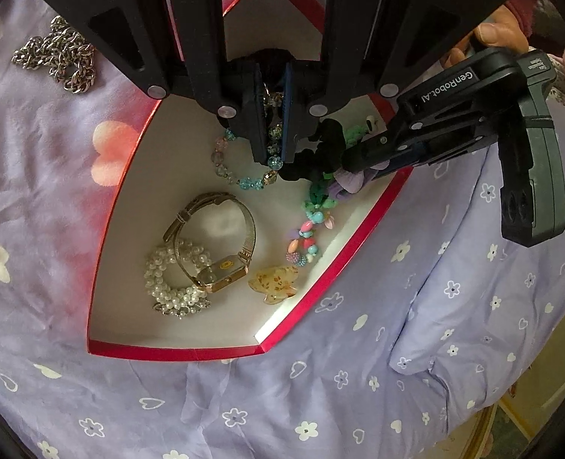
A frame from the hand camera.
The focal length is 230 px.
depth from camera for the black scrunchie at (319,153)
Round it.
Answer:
The depth is 0.14 m.
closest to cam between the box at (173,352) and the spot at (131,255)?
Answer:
Going with the spot at (131,255).
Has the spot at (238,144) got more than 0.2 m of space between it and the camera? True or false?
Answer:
False.
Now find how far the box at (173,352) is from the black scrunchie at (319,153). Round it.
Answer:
About 0.22 m, straight-line.
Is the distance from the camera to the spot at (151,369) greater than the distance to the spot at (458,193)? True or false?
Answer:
False.
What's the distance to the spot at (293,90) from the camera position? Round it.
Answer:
Close to 0.07 m.
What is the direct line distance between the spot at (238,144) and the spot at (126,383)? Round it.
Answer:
About 0.28 m, straight-line.
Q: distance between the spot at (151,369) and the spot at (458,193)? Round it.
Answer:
Just about 0.56 m.
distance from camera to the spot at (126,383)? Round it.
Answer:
0.18 m.
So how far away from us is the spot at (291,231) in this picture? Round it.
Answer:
I'd estimate 0.20 m.
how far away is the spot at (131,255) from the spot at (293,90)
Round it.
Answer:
~0.14 m
